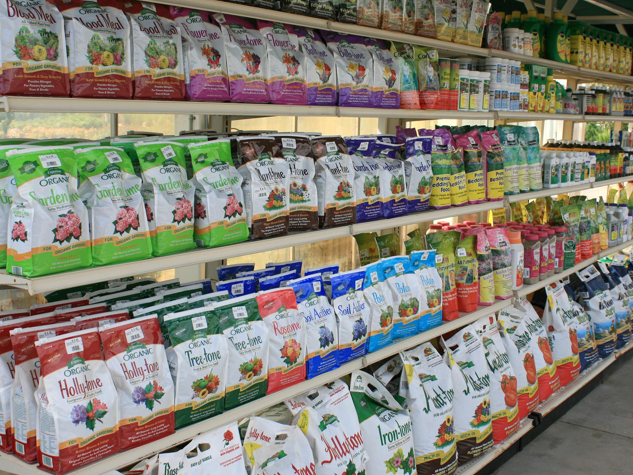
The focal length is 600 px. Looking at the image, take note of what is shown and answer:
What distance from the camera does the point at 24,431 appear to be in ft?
5.51

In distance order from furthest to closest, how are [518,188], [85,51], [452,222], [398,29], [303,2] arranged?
[452,222]
[518,188]
[398,29]
[303,2]
[85,51]

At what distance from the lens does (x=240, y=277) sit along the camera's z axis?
7.94 feet

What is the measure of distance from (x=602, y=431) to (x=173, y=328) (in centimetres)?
317

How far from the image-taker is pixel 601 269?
4873 mm

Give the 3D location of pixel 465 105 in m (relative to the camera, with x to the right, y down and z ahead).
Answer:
(0.83, -0.73, 3.34)

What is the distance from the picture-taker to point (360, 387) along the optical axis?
2.62 meters

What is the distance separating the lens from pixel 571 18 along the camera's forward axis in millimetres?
8028

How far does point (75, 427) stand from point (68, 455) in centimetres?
8

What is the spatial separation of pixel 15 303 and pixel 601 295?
14.3 ft

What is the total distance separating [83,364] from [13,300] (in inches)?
122

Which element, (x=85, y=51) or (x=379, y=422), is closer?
(x=85, y=51)

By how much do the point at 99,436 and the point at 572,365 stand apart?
333cm

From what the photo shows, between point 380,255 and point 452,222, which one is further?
point 452,222

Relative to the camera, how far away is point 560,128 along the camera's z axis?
310 inches

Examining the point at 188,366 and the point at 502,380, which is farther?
the point at 502,380

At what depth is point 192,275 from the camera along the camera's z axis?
393cm

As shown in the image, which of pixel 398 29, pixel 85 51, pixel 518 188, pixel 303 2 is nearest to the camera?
pixel 85 51

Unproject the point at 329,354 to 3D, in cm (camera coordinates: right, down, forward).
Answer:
(5, 48, 245)

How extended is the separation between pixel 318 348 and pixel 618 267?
3765 mm

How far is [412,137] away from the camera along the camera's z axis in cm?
314

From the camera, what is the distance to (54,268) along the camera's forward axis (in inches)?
64.3

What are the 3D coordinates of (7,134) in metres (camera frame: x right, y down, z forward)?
(-2.20, -0.73, 4.27)
